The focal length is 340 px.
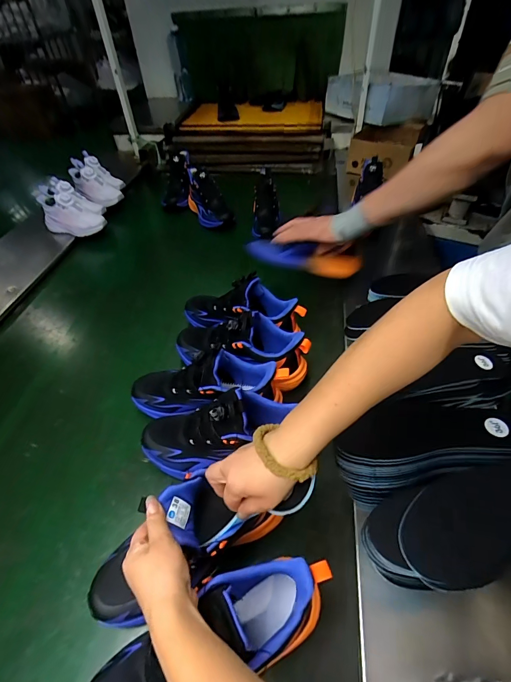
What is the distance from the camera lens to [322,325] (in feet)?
2.454

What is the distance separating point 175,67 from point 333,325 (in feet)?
4.677

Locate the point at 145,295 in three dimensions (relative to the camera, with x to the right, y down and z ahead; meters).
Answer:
(-0.281, -0.116, 0.860)

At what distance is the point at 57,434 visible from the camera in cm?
58.4

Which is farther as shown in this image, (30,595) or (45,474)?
(45,474)

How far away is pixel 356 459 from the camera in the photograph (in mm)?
420

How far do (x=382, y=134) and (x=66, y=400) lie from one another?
1.270 meters

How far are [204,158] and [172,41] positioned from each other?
0.510m

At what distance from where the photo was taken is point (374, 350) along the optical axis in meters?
0.286

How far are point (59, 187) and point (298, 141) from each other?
2.913 ft

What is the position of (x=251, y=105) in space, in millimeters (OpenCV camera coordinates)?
(-17, -1066, 1523)

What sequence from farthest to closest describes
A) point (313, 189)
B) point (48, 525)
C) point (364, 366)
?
point (313, 189)
point (48, 525)
point (364, 366)

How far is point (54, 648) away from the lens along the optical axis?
0.386m

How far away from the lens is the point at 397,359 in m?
0.285

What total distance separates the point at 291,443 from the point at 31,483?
0.459m

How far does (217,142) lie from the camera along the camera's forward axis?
1374 millimetres

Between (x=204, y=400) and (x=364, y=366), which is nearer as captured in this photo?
(x=364, y=366)

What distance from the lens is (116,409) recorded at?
0.609 meters

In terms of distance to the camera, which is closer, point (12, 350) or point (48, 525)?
point (48, 525)

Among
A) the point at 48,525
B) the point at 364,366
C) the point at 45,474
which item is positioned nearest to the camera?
the point at 364,366

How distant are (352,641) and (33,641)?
370 millimetres

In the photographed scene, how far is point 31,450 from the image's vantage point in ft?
1.853

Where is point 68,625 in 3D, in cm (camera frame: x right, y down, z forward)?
(-22.2, 33.7, 39.8)
